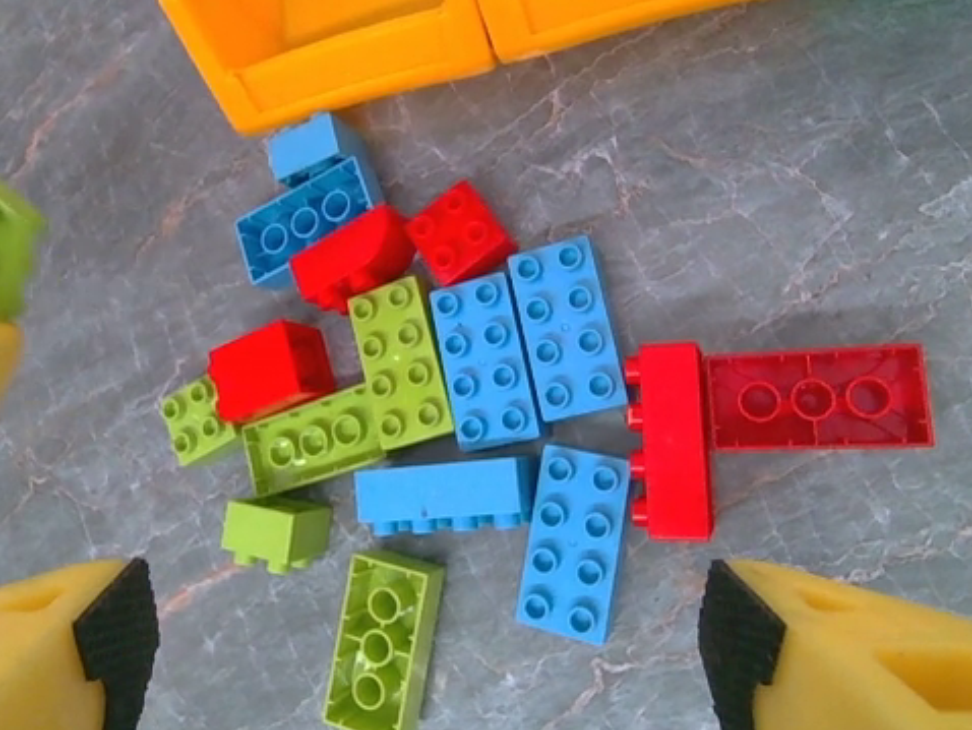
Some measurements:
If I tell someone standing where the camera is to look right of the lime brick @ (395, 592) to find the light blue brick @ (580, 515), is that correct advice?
yes

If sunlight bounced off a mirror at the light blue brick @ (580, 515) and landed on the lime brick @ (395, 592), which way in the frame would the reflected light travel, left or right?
left

